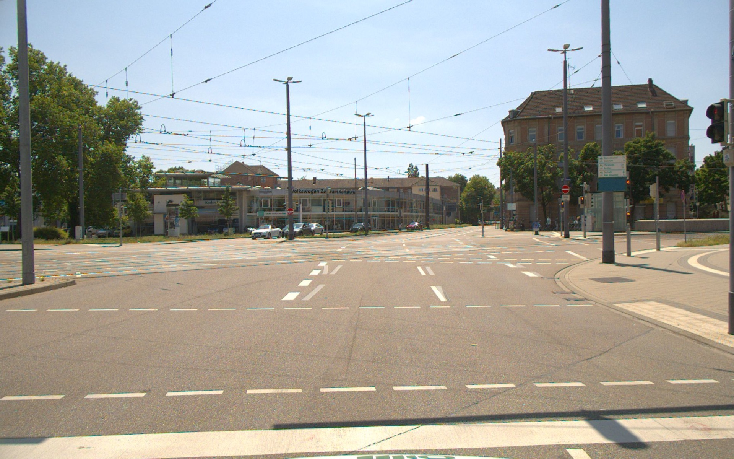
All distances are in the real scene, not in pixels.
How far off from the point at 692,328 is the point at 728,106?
123 inches

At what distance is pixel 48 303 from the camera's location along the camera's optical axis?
12.1m

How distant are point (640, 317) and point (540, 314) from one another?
169 cm

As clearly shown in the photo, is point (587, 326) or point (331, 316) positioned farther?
point (331, 316)

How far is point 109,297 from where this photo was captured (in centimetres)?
1323

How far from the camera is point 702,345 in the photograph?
8.14 m

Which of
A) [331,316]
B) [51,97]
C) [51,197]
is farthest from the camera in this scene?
[51,97]

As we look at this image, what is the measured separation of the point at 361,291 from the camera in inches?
570

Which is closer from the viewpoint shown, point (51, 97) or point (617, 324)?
point (617, 324)

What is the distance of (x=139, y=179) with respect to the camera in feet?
251

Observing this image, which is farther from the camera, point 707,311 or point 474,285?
point 474,285

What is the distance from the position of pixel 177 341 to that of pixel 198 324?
4.83 ft

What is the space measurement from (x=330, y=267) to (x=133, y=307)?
973 cm

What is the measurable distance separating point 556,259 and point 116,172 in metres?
61.5

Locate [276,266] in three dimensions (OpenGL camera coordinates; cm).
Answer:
(-332, -134, -2134)

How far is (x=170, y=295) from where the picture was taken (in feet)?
45.0

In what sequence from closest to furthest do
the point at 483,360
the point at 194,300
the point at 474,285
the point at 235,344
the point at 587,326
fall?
1. the point at 483,360
2. the point at 235,344
3. the point at 587,326
4. the point at 194,300
5. the point at 474,285

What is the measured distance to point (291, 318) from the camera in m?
10.3

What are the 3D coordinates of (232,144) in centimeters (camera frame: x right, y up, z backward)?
(-720, 396, -3154)

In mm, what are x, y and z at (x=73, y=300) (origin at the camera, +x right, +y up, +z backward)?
(-6069, -1446, -12529)

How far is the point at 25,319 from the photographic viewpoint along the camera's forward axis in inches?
393

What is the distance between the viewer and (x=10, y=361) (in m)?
6.89

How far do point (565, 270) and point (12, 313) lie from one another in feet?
52.2
